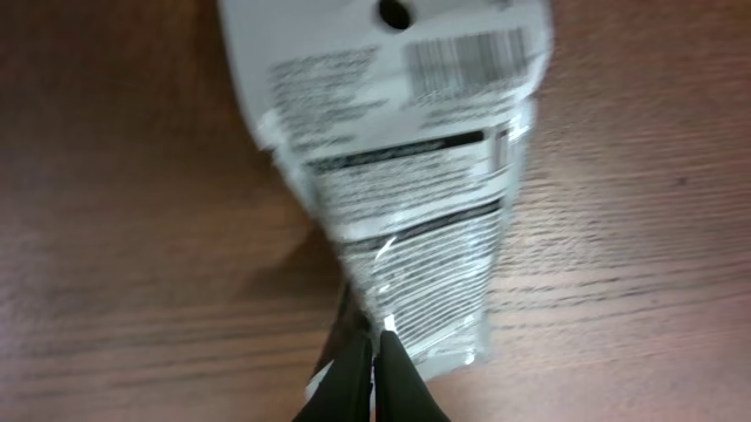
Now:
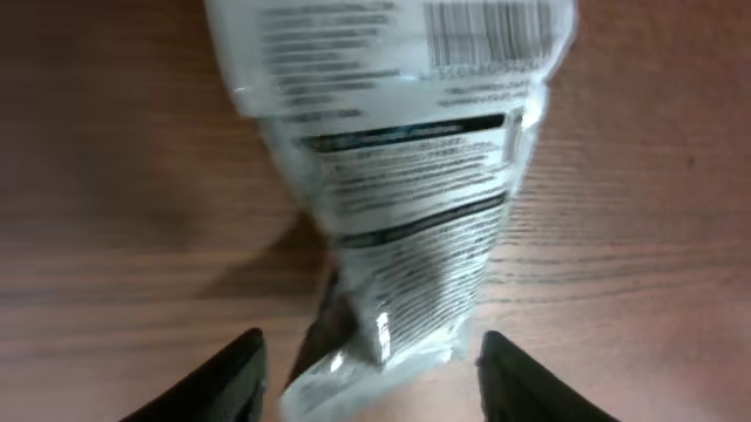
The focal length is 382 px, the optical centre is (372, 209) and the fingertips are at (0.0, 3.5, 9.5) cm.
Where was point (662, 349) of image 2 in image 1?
[708, 367]
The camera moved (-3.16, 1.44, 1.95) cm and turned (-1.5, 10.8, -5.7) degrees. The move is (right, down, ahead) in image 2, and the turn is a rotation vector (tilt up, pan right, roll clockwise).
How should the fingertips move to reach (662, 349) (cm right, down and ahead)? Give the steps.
Match in image 1: (708, 367)
Lens distortion: small
Corrected for the turn = (708, 367) rotated by (1.5, -10.8, 5.7) degrees = (581, 361)
Shift in x = 581 - 662 = -81 px
Pixels from centre = 581 - 372 = 209 px
Depth = (focal length * move right - pixels from centre * move ahead) / shift = (382 * (-3.16) - 209 * 1.95) / (-81) = (-1207.12 - 407.55) / (-81) = -1614.67 / (-81) = 19.9 cm
Right of the camera ≈ 15.3 cm
Down from the camera ≈ 7.5 cm
Offset = (right, down, depth) - fingertips = (15.3, 7.5, 19.9) - (0.0, 3.5, 9.5) = (15.3, 4.0, 10.4) cm
Between the fingers? no
